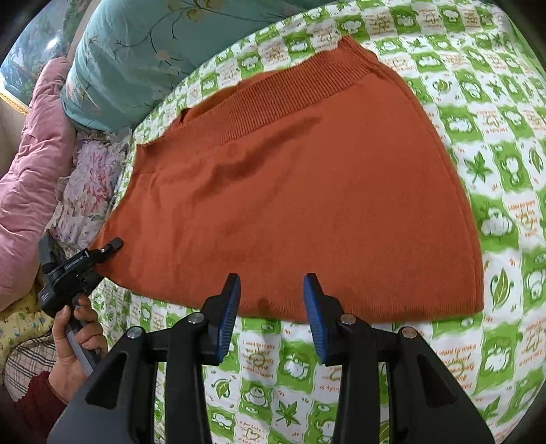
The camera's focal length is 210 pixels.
Input: From the camera, how far is the orange knitted garment at pixel (306, 191)? Measure in centimeters. Reply in plain English.
Output: 17.7 centimetres, roughly.
Input: I need to know if the spot at (380, 166) is closer than 40 centimetres to the camera.
Output: yep
Input: Report the depth value at the spot at (394, 268). Measure in centimeters. Reply in plain English.
Output: It's 12.1 centimetres away.
